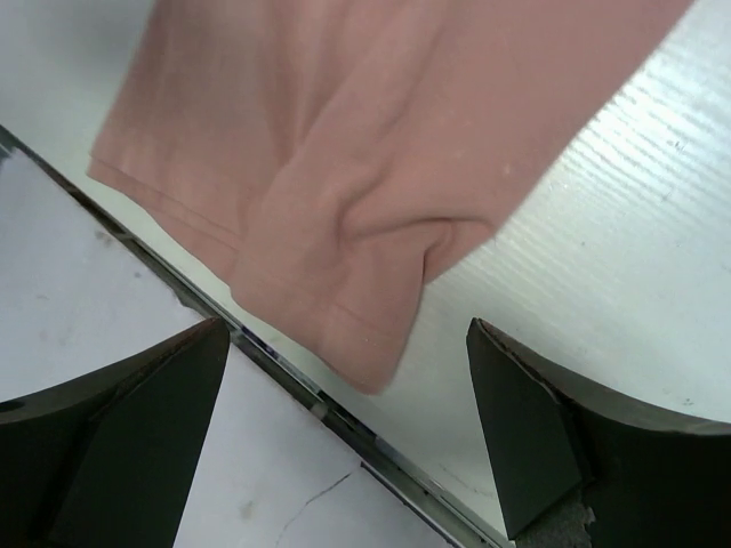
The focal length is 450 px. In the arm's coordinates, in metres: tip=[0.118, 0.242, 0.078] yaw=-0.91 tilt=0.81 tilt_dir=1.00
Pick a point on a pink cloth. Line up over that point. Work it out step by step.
Pink cloth: pixel (328, 148)
Spot straight below the gripper: (398, 299)
Gap right in the picture ≈ -0.035 m
Gap up in the picture ≈ 0.069 m
Picture right, in the arm's axes = (cos(yaw), sin(yaw)) = (cos(-0.91), sin(-0.91)) = (0.614, -0.790)
Picture up, in the arm's axes = (-sin(yaw), cos(yaw)) = (0.790, 0.614)
Move = gap right * picture right + gap up * picture up = -0.035 * (0.614, -0.790) + 0.069 * (0.790, 0.614) = (0.033, 0.070) m
New position = tip + move = (0.118, 0.242) + (0.033, 0.070) = (0.151, 0.312) m
Distance to move = sqrt(0.033^2 + 0.070^2) = 0.077 m
Lined up before the move (within 0.02 m)? 0.077 >= 0.02, so no
